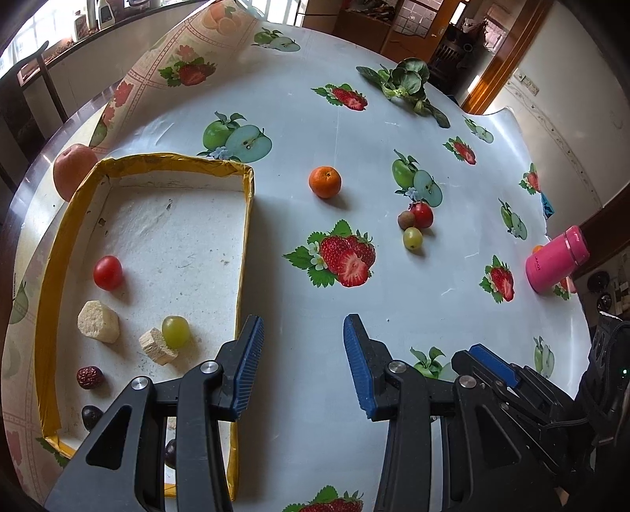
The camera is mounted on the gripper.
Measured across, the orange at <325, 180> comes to 3.4 centimeters.
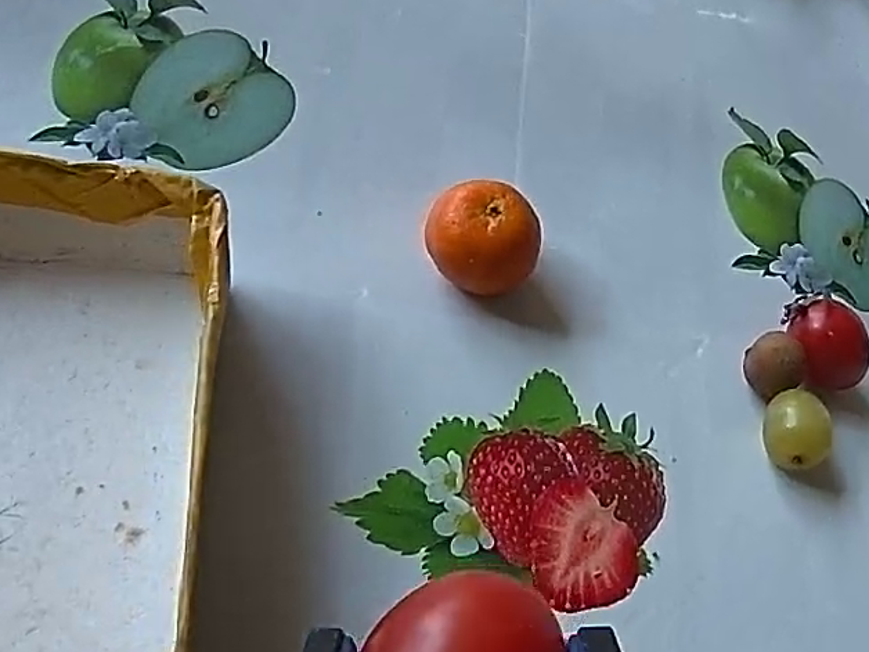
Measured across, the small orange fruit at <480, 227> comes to 3.4 centimeters.
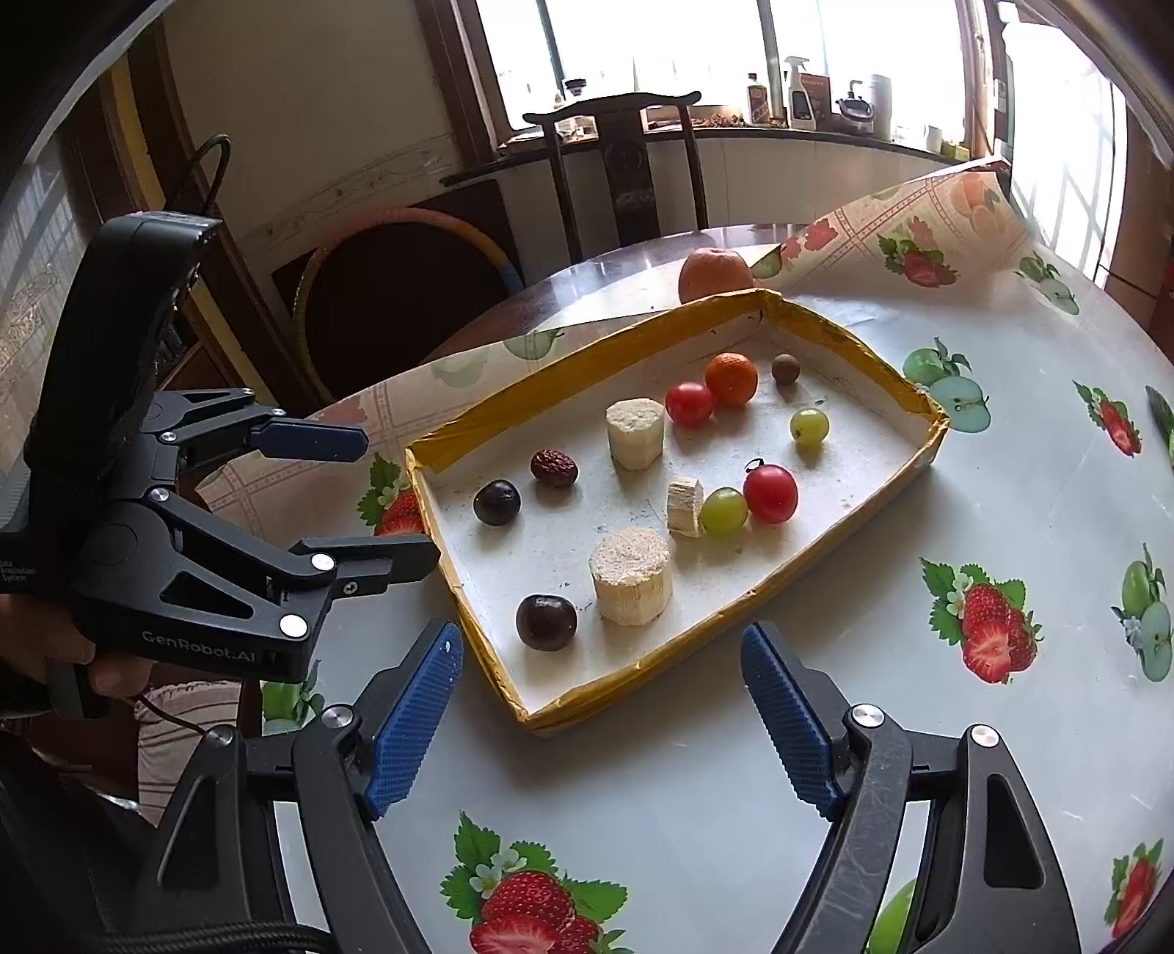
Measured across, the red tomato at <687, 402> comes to 3.1 centimeters.
